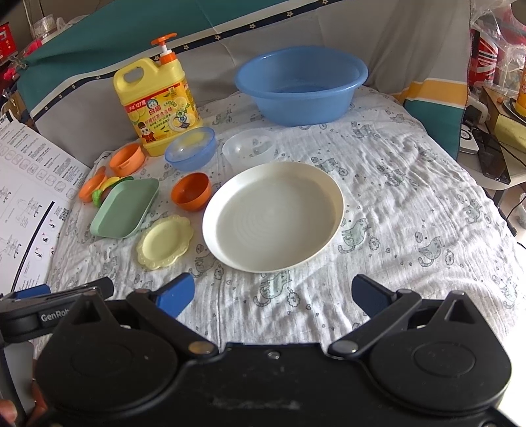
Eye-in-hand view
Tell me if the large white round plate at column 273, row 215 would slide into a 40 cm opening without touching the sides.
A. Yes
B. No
A. Yes

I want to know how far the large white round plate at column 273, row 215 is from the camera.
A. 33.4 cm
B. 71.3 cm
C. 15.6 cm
A. 33.4 cm

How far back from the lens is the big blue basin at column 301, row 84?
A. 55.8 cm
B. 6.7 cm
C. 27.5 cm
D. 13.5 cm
A. 55.8 cm

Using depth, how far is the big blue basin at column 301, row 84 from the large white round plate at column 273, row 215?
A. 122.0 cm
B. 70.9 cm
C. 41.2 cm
C. 41.2 cm

